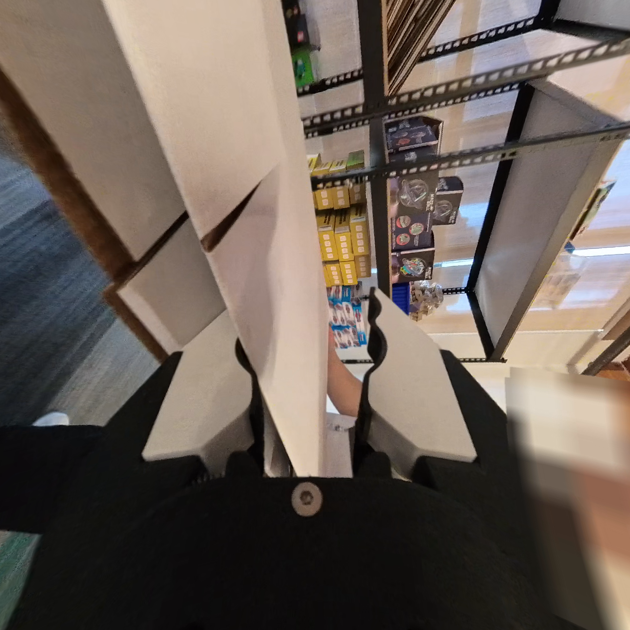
[INFO] the point at (396,221) camera range: 106.5 cm
[INFO] which nearer the point at (394,370) or the point at (480,305): The point at (394,370)
[INFO] the point at (457,303) observed depth: 204.5 cm
[INFO] the point at (84,428) camera depth: 63.1 cm
[INFO] which farther the point at (146,290) or the point at (71,459): The point at (71,459)
[INFO] the point at (457,303) distance from the point at (394,370): 224.1 cm
[INFO] the point at (146,290) → the point at (84,428) length: 76.7 cm
